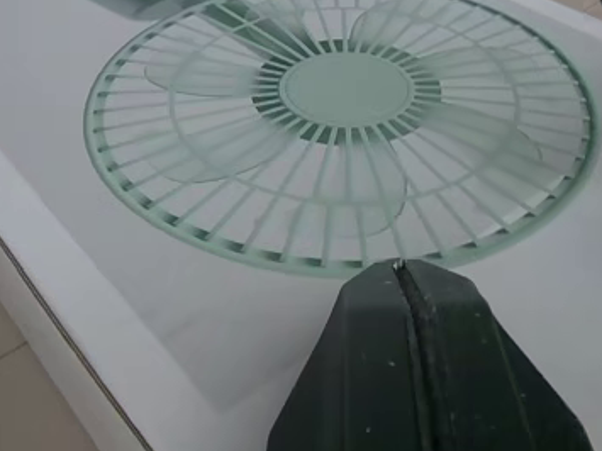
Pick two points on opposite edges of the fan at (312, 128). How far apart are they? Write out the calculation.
Real span ≈ 10.6 cm
Edge pixels: (85, 128), (594, 128)
Apparent span = 594 − 85 = 509 px
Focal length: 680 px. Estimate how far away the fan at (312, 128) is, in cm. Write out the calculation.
Distance = focal length × real span ÷ apparent span = 680 × 10.6 ÷ 509 = 14.2 cm
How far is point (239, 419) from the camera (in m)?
0.092
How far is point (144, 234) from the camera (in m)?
0.117
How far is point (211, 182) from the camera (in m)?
0.126
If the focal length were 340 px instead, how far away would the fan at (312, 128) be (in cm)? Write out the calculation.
Distance = focal length × real span ÷ apparent span = 340 × 10.6 ÷ 509 = 7.1 cm
